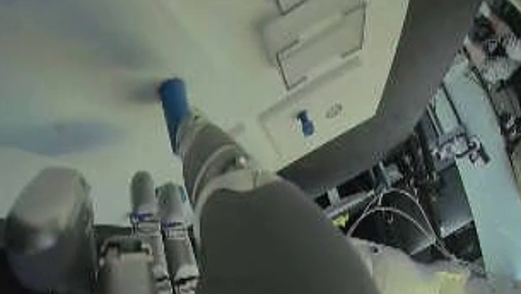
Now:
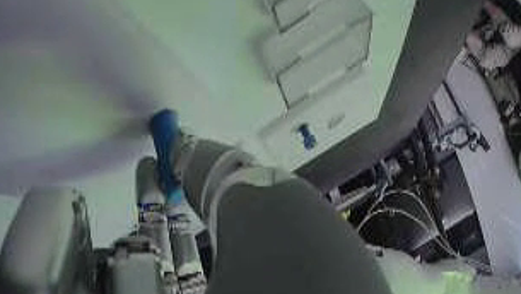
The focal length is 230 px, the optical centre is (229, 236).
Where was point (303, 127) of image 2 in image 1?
[302, 114]
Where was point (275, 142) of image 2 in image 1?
[275, 128]
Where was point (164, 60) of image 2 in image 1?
[175, 34]
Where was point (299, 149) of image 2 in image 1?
[298, 137]
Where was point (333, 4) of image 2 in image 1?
out of view
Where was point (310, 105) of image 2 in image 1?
[308, 91]
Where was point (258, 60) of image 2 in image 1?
[261, 43]
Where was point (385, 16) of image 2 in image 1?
[379, 8]
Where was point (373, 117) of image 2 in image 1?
[371, 112]
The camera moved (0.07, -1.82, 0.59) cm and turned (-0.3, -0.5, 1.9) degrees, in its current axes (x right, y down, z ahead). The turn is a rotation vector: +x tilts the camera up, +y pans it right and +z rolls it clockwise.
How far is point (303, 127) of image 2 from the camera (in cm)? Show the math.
Match in image 1: (302, 114)
Lens distortion: too large to triangulate
Depth ≈ 21.2 cm
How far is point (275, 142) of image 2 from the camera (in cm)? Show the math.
Match in image 1: (275, 128)
Lens distortion: too large to triangulate
Depth ≈ 22.8 cm
